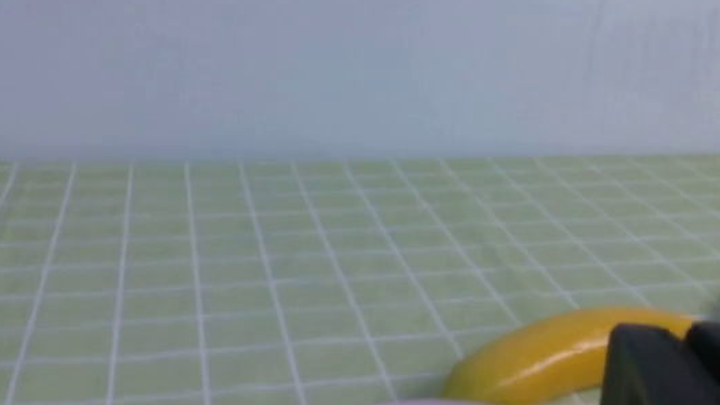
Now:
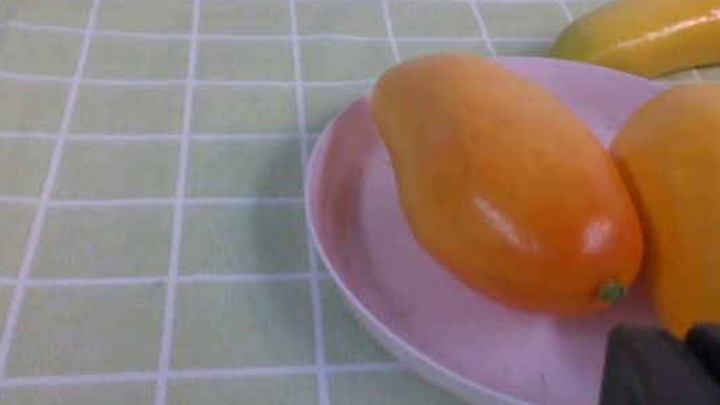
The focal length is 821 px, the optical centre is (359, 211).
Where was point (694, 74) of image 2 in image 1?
[574, 397]
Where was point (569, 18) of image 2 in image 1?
[457, 351]
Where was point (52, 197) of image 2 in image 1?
out of view
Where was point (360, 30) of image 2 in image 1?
[268, 380]
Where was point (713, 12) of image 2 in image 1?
[577, 346]
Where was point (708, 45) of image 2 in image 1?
[579, 374]
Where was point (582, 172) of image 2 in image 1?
out of view
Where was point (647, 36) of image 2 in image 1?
[523, 372]
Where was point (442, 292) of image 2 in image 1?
out of view
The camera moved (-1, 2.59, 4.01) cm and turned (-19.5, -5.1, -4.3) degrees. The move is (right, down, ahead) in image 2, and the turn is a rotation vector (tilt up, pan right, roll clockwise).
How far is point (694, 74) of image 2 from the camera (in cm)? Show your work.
Match in image 1: (574, 397)
Lens distortion: small
With the camera's turn undone = (574, 397) rotated by (19.5, 5.1, 4.3) degrees = (645, 134)
Disparity in y = 134 − 74 = 60 px
Pixels from centre = 134 − 211 = -77 px
Depth = (focal length × move down − pixels from centre × move ahead) ÷ disparity = (821 × 2.59 − (-77) × 4.01) ÷ 60 = (2126.39 − (-308.77)) ÷ 60 = 2435.16 ÷ 60 = 40.6 cm
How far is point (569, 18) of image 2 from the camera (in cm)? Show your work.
Match in image 1: (457, 351)
Lens distortion: small
With the camera's turn undone = (457, 351) rotated by (19.5, 5.1, 4.3) degrees = (532, 79)
Disparity in y = 79 − 18 = 61 px
Pixels from centre = 79 − 211 = -132 px
Depth = (focal length × move down − pixels from centre × move ahead) ÷ disparity = (821 × 2.59 − (-132) × 4.01) ÷ 61 = (2126.39 − (-529.32)) ÷ 61 = 2655.71 ÷ 61 = 43.5 cm
